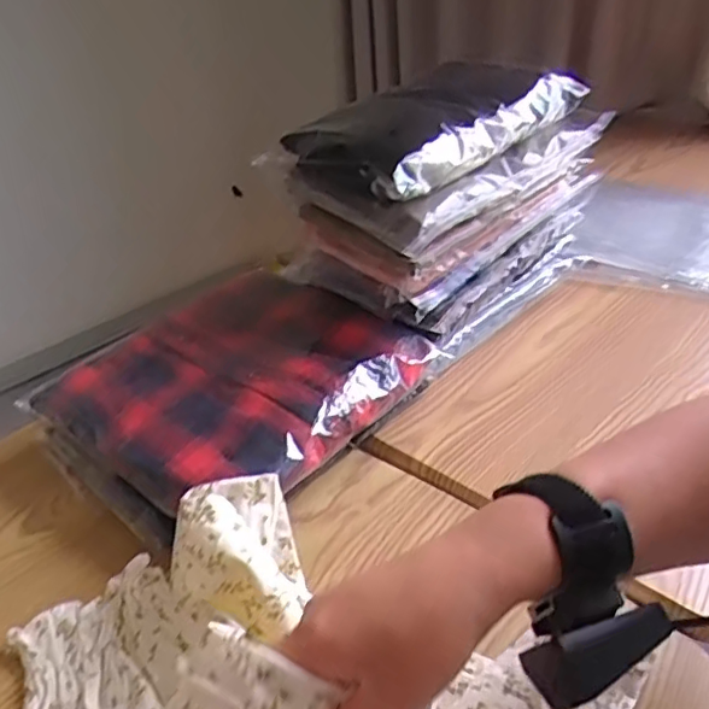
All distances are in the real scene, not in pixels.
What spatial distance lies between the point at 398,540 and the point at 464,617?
218 mm

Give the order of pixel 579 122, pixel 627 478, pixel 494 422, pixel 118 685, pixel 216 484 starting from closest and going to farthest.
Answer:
pixel 627 478 < pixel 118 685 < pixel 216 484 < pixel 494 422 < pixel 579 122

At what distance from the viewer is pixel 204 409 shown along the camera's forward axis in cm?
53.0

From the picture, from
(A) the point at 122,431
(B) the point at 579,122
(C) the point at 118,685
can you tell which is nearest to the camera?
(C) the point at 118,685

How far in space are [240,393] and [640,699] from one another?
34.4 centimetres

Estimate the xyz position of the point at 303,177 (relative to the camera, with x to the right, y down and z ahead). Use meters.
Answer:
(-0.047, -0.161, 0.613)

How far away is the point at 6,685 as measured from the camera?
0.42 meters

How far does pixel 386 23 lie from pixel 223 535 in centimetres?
155.7

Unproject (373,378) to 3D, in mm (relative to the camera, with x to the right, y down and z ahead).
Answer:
(16, 20, 558)

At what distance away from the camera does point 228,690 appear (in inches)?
11.38

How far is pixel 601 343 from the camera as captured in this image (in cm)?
71.1

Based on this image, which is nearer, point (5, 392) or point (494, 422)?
point (494, 422)

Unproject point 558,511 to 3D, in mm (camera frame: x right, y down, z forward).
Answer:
(93, 71, 304)

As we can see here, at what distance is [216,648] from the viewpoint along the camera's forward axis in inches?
11.84

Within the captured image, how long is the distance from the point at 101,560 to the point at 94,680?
0.10 m

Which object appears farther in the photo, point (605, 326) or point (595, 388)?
point (605, 326)

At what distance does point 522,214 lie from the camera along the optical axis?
689mm

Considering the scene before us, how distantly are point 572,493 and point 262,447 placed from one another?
252 mm

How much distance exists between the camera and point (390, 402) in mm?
567

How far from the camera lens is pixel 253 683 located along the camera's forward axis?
285 mm

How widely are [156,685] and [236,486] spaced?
126mm

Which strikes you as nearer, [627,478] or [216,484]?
[627,478]

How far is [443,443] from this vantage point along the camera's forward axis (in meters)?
0.57
